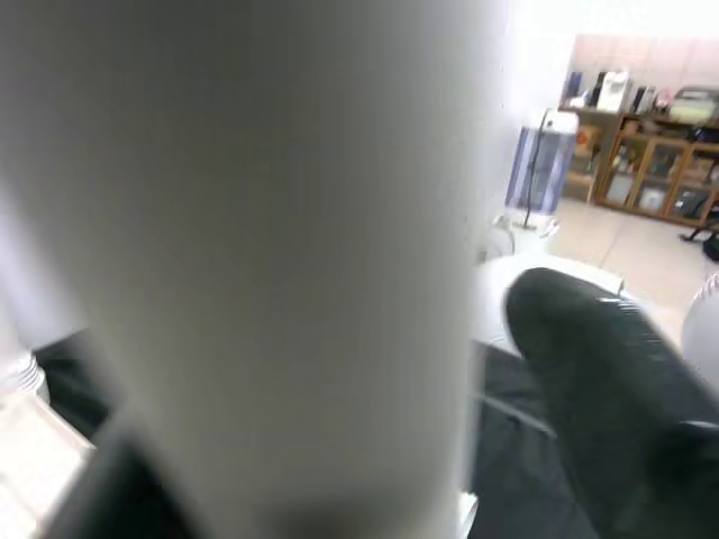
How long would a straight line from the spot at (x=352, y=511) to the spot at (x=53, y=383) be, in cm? approx. 59.8 cm
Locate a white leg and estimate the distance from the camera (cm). (x=282, y=258), 5.1 cm
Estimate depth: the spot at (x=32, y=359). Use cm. approx. 50.4 cm
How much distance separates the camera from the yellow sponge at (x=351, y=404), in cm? This image doesn't seem to have a yellow sponge in it.
